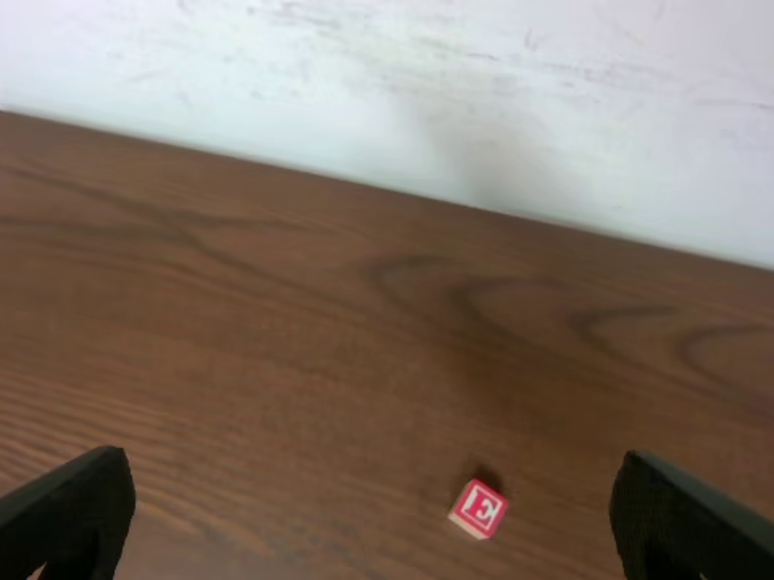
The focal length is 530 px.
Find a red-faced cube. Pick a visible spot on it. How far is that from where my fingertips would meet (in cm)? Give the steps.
Where the fingertips would meet: at (363, 476), depth ~ 9.5 cm
Red-faced cube: at (481, 506), depth ~ 37.7 cm
Ahead = object depth - fingertip depth = 37.7 - 9.5 = 28.2 cm
Right of the fingertips ~ 8.2 cm
Down from the fingertips ~ 12.2 cm
Distance = sqrt(ahead**2 + right**2 + down**2) = sqrt(28.2**2 + 8.2**2 + 12.2**2) = 31.8 cm
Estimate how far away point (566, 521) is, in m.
0.402
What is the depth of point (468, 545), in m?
0.393
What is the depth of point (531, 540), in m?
0.396
